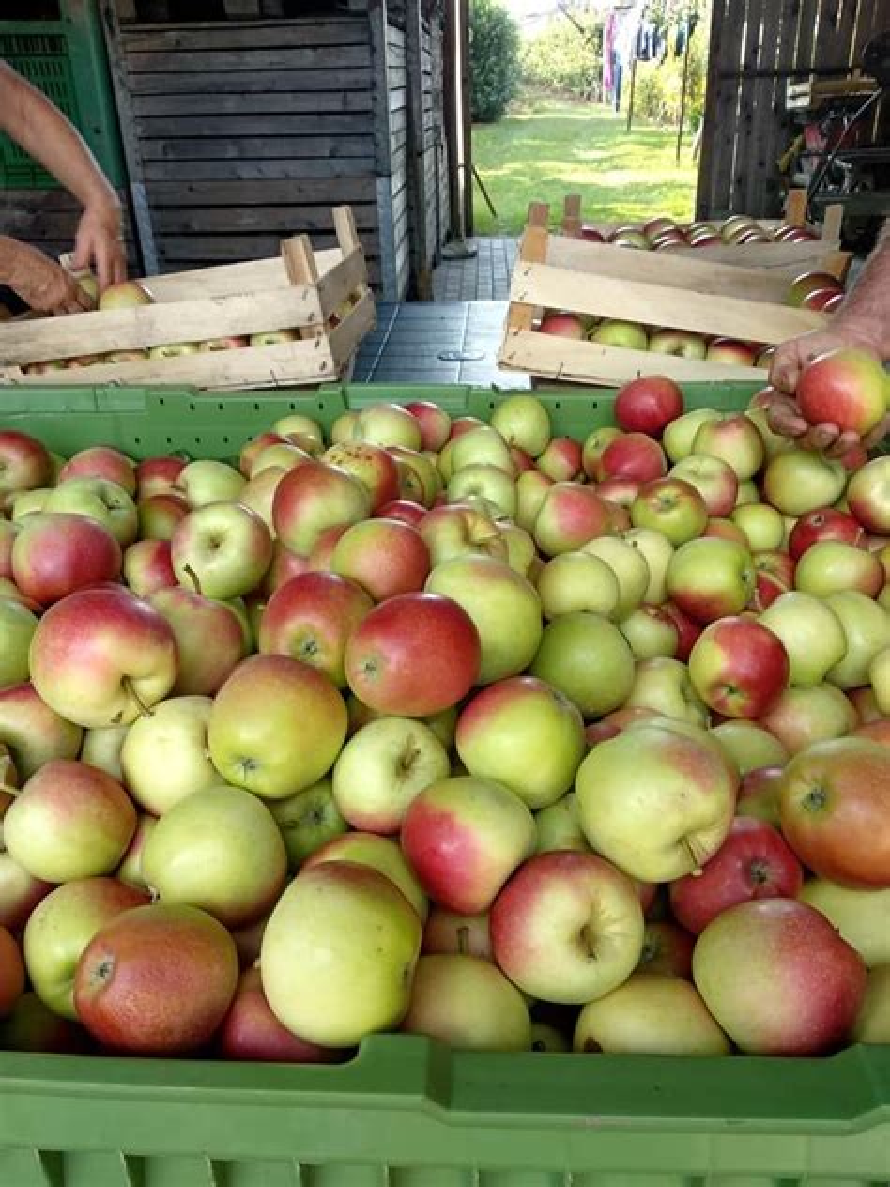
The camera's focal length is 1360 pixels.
The wooden crate slat at (658,303) appears at a camera distance of 6.7 feet.
The estimate for the length of the wooden crate slat at (658,303) is 1.5 feet.
The actual length of the wooden crate at (637,301) is close to 1.6 feet.
